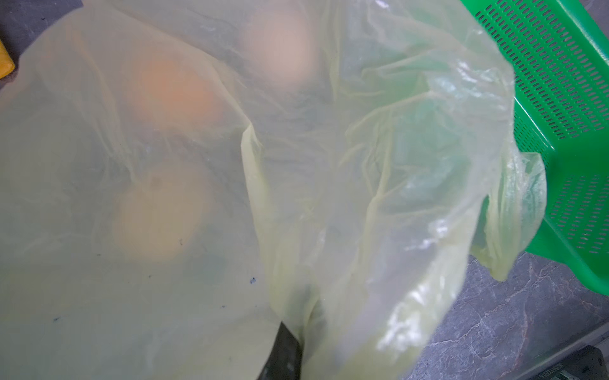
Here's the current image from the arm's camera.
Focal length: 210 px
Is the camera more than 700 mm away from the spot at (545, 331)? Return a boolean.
False
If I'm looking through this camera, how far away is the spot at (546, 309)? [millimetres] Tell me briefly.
317 mm from the camera.
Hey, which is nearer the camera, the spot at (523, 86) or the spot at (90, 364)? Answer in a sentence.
Pretty sure it's the spot at (90, 364).
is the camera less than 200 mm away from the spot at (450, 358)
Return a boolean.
False
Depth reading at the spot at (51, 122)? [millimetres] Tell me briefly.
About 207 mm.
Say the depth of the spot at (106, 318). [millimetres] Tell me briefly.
Somewhere near 199 mm.
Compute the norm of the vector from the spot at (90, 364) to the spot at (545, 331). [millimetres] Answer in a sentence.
I get 561 mm.
